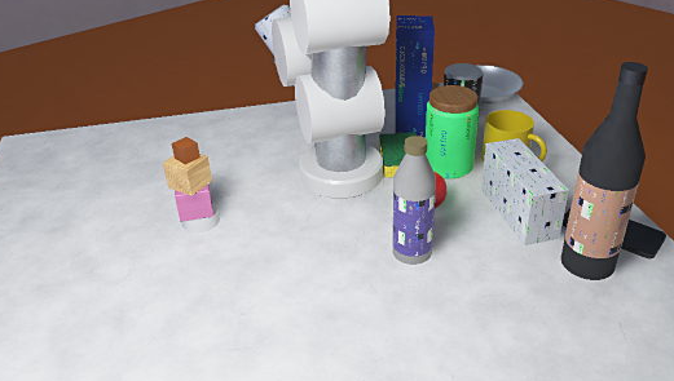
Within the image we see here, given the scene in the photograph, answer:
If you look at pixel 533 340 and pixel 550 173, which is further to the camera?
pixel 550 173

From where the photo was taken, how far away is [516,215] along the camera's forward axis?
92.9 centimetres

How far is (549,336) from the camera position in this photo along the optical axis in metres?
0.774

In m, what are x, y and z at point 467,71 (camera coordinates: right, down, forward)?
(0.248, -0.226, 1.182)

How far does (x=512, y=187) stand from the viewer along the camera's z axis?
92.7 centimetres

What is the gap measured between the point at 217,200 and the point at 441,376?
493mm

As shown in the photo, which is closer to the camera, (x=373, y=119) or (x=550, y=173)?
(x=550, y=173)

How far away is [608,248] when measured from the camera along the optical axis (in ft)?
2.696

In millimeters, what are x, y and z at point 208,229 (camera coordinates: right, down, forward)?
(-195, 59, 986)

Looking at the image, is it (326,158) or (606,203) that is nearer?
(606,203)

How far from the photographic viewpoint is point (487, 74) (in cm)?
138.9

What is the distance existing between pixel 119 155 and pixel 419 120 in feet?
1.820

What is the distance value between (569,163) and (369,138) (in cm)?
37.2

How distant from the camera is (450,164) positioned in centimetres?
105.6

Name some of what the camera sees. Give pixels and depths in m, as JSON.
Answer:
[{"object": "bottle", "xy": [414, 204], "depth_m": 0.840}, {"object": "box", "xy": [524, 191], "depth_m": 0.891}, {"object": "block", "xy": [194, 204], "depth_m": 0.960}, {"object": "jar", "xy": [452, 131], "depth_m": 1.020}]

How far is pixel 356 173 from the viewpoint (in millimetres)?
1040

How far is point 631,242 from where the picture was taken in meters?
0.904

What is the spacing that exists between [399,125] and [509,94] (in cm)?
25.5
